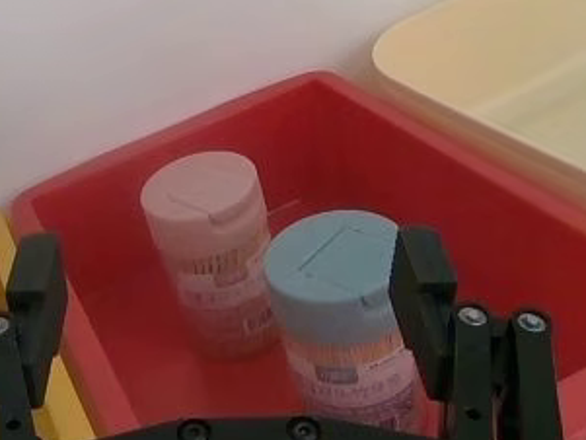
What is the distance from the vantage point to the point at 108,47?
0.36 metres

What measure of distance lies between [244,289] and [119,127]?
115 mm

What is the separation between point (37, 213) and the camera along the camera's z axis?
366 mm

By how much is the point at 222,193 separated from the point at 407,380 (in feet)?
0.34

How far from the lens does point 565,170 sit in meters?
0.31

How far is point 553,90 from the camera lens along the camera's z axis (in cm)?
50.6

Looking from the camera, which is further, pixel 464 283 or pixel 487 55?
pixel 487 55

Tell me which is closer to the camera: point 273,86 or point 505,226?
point 505,226

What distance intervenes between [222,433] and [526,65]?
435mm

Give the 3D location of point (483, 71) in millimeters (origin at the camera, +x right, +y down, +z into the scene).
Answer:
(116, -92, 482)

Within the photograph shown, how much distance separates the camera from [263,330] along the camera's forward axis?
0.35 m

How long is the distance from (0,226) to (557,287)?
244 millimetres

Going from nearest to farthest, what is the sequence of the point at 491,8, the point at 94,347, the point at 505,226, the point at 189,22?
the point at 94,347 → the point at 505,226 → the point at 189,22 → the point at 491,8

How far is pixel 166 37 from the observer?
379mm

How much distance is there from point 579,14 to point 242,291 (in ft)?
1.04

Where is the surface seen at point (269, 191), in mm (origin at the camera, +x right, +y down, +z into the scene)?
(-14, -16, 435)

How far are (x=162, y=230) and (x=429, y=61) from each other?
0.708 feet

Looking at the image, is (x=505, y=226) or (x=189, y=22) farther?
(x=189, y=22)

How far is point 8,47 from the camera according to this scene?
33.6 cm

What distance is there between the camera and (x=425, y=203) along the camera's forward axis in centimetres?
36.6

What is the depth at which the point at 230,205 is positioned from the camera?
309 mm

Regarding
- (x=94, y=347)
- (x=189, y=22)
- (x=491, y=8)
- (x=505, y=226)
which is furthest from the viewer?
(x=491, y=8)

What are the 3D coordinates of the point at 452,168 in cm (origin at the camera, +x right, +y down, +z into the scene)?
(6.8, -2.3, 33.9)
